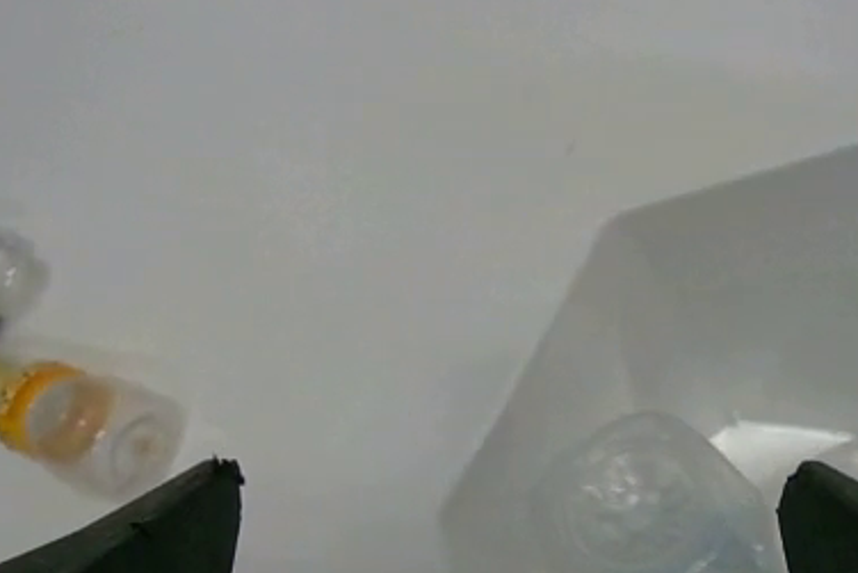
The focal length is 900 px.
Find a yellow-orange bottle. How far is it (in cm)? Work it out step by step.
Position in the image: (106, 432)
Edges: (41, 463), (74, 365)
Apparent size = sqrt((74 - 41)^2 + (463 - 365)^2) = 103 px
Real size: about 5.9 cm
Distance = focal length * real size / apparent size = 900 * 5.9 / 103 = 51.6 cm
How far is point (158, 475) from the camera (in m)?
0.53
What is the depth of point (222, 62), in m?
0.59
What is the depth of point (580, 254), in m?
0.52
